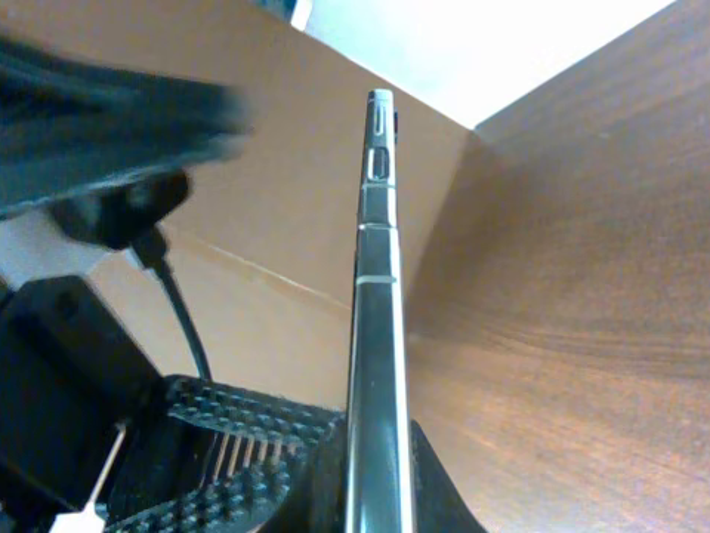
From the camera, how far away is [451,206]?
84.8 centimetres

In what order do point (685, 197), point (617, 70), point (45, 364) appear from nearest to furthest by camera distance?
point (45, 364) < point (685, 197) < point (617, 70)

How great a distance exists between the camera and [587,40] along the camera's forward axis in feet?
1.996

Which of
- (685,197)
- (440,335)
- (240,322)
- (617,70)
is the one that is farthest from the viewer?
(240,322)

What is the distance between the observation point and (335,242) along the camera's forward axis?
0.830 meters

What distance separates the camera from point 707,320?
0.321 meters

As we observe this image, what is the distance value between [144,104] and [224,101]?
13 mm

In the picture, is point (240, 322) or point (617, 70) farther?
point (240, 322)

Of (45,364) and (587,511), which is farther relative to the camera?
(587,511)

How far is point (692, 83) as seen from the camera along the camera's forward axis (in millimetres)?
433

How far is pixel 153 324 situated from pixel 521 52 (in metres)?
0.676

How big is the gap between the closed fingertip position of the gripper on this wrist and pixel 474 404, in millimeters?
469

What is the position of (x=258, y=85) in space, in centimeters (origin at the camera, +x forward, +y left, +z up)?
(82.0, 16.2, 30.7)

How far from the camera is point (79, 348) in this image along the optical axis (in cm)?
14.3

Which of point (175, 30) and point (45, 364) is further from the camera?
point (175, 30)

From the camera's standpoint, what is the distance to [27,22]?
737 millimetres

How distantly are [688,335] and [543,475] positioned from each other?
16.4cm

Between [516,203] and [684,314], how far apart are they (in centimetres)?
32.5

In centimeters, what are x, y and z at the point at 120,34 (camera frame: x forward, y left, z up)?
(76.8, 36.6, 36.3)

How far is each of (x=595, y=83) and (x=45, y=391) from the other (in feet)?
2.145

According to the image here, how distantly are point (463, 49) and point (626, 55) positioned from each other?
246mm

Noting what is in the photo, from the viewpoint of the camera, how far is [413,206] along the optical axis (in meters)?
0.877

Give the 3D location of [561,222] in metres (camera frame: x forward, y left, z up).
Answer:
(0.528, -0.233, 0.049)

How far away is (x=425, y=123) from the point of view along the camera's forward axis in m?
0.900

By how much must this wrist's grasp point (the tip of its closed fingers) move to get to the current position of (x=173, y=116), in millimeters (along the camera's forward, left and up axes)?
(-16, 34, 59)

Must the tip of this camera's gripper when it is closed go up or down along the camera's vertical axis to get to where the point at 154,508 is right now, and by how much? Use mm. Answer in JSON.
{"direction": "down", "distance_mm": 33}

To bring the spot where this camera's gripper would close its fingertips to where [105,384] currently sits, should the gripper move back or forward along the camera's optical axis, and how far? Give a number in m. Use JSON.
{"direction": "forward", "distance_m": 0.057}
